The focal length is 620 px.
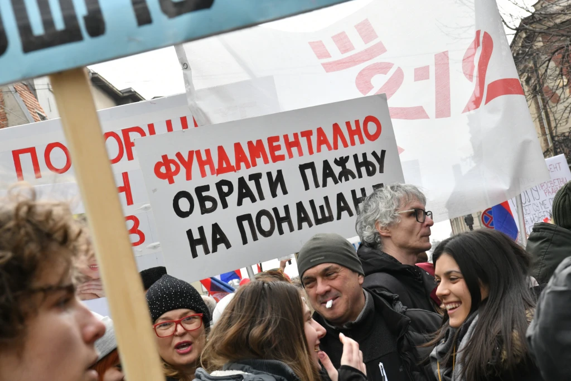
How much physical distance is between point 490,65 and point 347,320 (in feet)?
8.66

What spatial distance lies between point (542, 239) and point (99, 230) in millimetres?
2864

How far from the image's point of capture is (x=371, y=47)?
482 centimetres

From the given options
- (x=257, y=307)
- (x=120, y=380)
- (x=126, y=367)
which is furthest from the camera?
(x=257, y=307)

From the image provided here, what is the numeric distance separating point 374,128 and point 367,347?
181 centimetres

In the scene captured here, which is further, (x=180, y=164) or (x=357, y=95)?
(x=357, y=95)

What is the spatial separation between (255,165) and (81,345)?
2889 mm

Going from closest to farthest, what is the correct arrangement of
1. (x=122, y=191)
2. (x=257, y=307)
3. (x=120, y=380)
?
(x=120, y=380) < (x=257, y=307) < (x=122, y=191)

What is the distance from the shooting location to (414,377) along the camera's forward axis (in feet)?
9.80

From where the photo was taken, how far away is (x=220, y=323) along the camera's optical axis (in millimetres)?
2633

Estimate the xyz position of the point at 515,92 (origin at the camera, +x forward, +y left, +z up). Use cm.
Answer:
(481, -178, 76)

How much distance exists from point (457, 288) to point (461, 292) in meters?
0.03

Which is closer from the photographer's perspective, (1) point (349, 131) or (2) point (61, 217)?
(2) point (61, 217)

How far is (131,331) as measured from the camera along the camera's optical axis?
1210 millimetres

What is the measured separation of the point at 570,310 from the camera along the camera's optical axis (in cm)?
130

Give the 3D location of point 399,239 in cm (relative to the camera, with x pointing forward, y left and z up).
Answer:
(400, -73, -31)

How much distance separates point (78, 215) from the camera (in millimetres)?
1861

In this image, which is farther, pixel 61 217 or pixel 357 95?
pixel 357 95

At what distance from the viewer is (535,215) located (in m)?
7.56

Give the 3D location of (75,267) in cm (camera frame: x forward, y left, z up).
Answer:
(140, 47, -17)

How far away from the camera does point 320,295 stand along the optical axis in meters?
3.27

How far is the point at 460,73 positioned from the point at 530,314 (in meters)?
2.78

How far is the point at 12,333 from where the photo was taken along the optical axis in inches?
46.4
